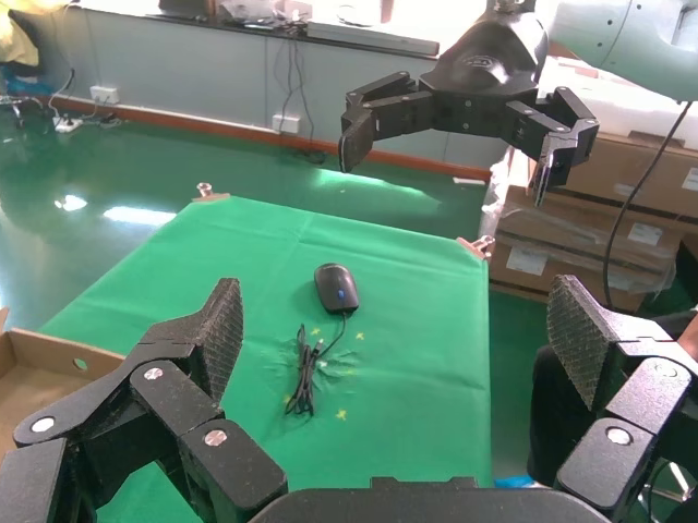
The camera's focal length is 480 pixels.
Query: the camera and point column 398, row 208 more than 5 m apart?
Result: No
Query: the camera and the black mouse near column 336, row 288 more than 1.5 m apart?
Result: No
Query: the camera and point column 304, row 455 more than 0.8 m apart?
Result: No
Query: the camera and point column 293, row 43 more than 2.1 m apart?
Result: Yes
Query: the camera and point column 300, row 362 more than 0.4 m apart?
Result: Yes
